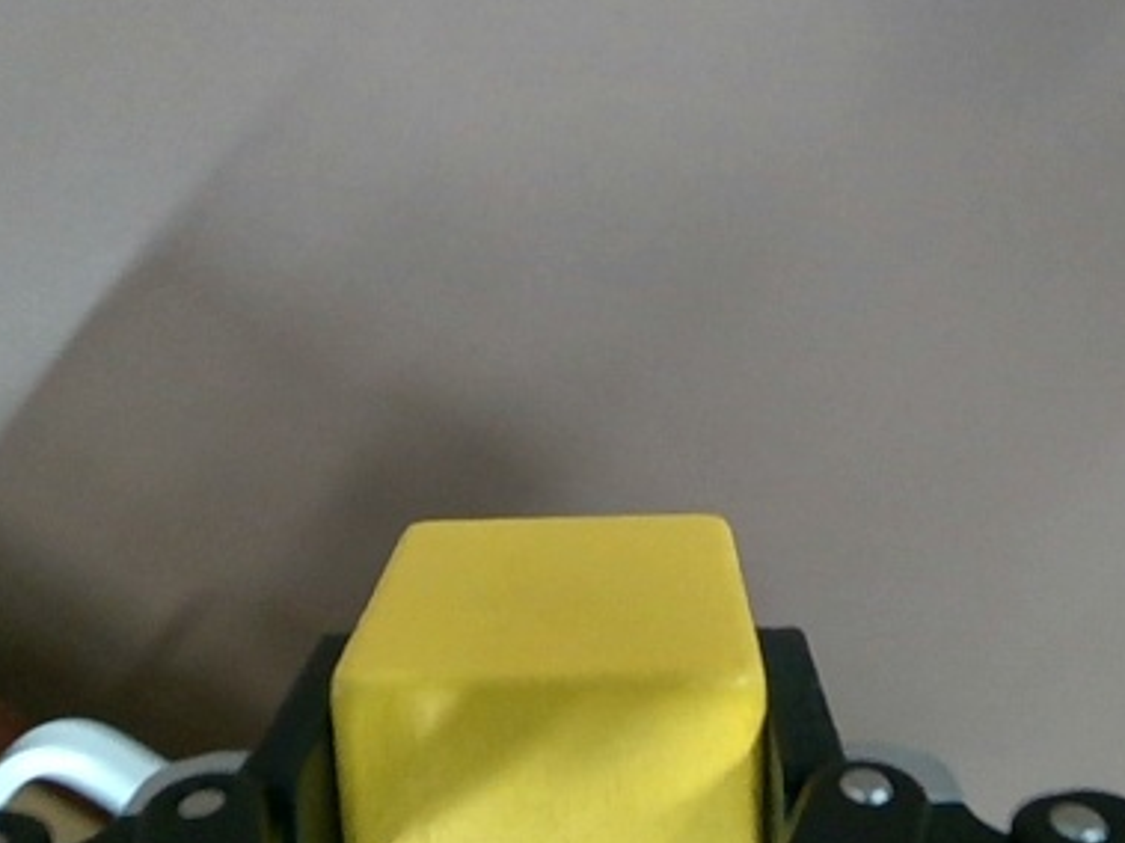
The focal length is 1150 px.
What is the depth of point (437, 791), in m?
0.131
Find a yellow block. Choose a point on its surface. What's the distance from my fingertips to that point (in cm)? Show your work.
Where the fingertips would meet: pixel (561, 687), depth: about 16.4 cm
Yellow block: pixel (547, 687), depth: about 13.1 cm
Ahead = object depth - fingertip depth = 13.1 - 16.4 = -3.3 cm
Right of the fingertips: about 0.1 cm
Down from the fingertips: about -1.2 cm
Straight-line distance = sqrt(ahead^2 + right^2 + down^2) = sqrt((-3.3)^2 + 0.1^2 + (-1.2)^2) = 3.5 cm
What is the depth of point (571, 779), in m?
0.131
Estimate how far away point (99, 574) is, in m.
0.412
